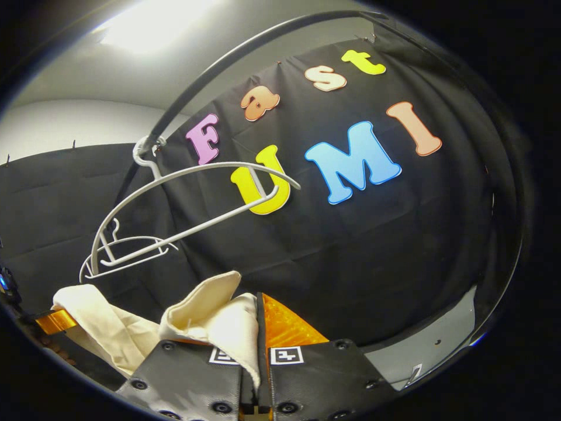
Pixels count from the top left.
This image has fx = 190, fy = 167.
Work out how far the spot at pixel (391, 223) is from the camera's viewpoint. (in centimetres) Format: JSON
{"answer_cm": 66.5}

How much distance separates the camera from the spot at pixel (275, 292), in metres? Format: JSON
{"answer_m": 0.817}

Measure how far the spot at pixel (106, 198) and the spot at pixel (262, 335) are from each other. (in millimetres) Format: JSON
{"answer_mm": 1193}

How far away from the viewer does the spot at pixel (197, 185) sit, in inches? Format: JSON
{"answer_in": 39.6}

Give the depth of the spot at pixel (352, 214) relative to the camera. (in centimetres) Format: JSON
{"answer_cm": 71.9}

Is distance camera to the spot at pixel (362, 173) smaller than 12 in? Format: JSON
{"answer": false}

